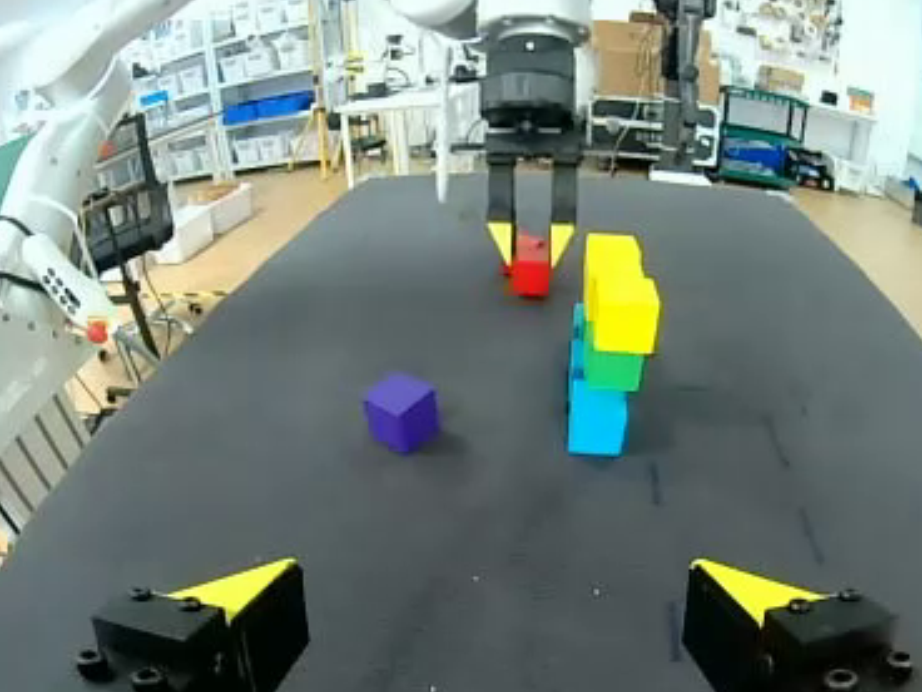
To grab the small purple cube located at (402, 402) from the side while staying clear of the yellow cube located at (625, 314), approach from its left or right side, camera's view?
left
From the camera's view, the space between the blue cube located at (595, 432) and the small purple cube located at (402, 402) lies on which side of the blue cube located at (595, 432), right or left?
left
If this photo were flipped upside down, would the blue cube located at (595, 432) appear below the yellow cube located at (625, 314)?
no
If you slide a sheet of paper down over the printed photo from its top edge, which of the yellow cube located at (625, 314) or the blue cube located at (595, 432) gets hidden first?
the yellow cube
